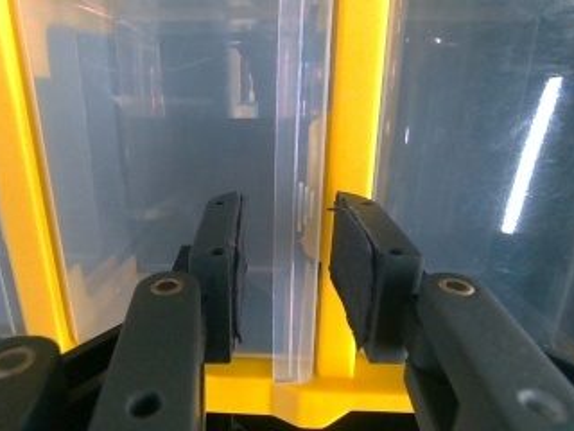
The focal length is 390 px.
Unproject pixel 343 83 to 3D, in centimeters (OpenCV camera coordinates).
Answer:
(1.2, -2.9, 8.8)

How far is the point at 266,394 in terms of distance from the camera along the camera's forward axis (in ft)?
0.414

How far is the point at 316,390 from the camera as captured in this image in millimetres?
120

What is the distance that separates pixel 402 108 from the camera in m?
0.164

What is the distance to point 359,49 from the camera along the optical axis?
0.087 m

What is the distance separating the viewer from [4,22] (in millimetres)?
96

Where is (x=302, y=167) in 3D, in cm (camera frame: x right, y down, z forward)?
(0.3, -1.1, 9.3)

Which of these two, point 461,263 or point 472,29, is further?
point 461,263

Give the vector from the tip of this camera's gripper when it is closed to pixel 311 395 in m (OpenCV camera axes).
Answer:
(0.007, 0.050, 0.009)

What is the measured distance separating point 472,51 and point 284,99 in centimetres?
10.6

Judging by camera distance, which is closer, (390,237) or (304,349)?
(390,237)

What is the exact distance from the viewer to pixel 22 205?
0.108 metres

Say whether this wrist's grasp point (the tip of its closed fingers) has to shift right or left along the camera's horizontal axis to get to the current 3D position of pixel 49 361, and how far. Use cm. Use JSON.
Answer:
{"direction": "left", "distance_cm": 3.4}

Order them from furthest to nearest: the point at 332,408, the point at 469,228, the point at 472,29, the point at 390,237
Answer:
the point at 469,228, the point at 472,29, the point at 332,408, the point at 390,237

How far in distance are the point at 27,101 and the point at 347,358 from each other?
0.115m

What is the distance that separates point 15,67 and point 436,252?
0.172 meters

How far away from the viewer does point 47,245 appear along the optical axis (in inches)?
4.52

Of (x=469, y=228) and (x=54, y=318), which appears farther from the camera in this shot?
(x=469, y=228)

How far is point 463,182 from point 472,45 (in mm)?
54

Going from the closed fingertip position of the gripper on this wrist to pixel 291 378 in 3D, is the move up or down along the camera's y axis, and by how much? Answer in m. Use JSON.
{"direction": "down", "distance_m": 0.045}

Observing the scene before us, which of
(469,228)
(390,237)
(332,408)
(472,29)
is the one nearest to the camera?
(390,237)

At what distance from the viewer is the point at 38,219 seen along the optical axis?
11.0 cm

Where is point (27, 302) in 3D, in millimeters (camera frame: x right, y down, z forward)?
(-83, 28, 118)

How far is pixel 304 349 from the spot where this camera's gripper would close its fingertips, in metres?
0.037

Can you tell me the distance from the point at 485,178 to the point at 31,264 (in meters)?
0.174

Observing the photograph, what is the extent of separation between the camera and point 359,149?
0.093 meters

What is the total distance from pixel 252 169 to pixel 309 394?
0.088m
